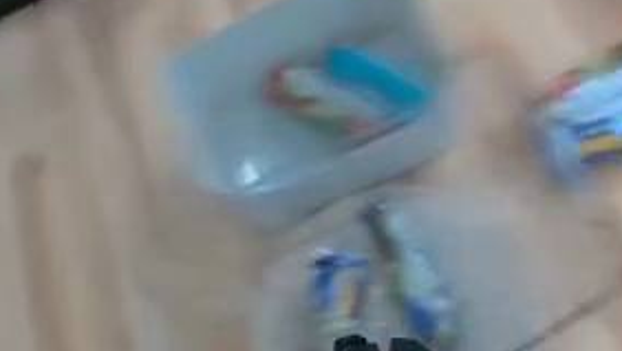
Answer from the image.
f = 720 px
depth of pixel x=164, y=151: 61.5cm.
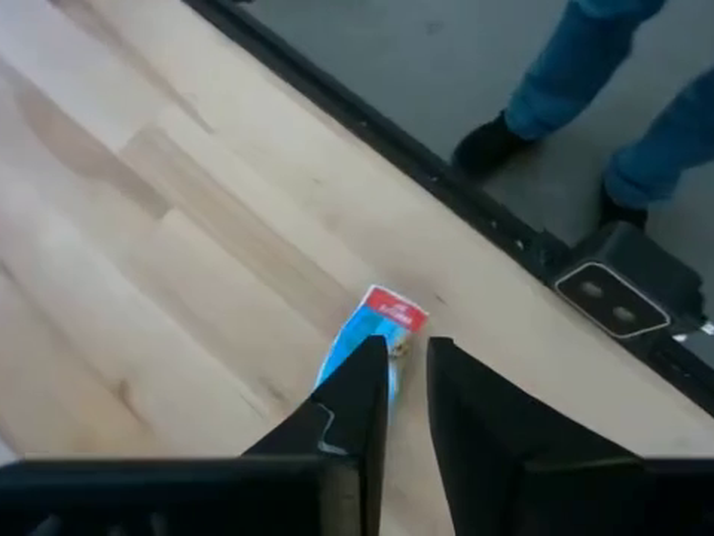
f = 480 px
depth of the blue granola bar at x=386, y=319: 23.1cm.
